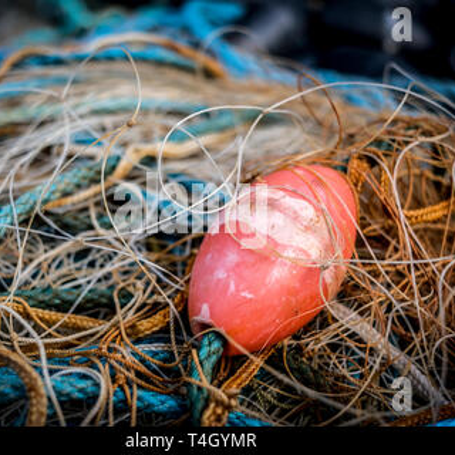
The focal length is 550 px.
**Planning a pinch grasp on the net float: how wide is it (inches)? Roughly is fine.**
3

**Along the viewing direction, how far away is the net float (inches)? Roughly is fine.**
12

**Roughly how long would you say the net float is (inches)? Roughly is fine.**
5

